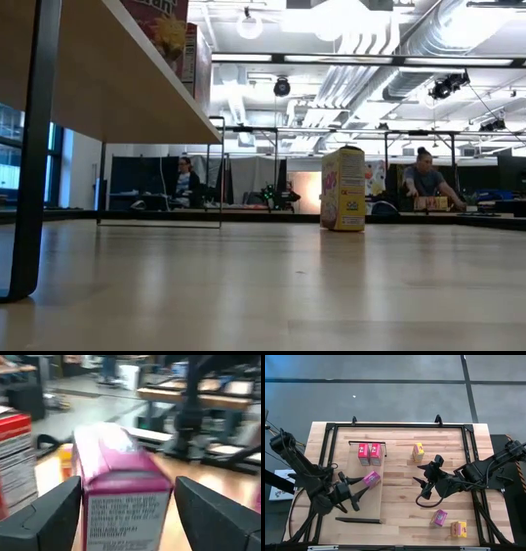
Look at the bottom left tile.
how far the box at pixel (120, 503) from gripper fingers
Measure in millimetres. approx. 17 millimetres
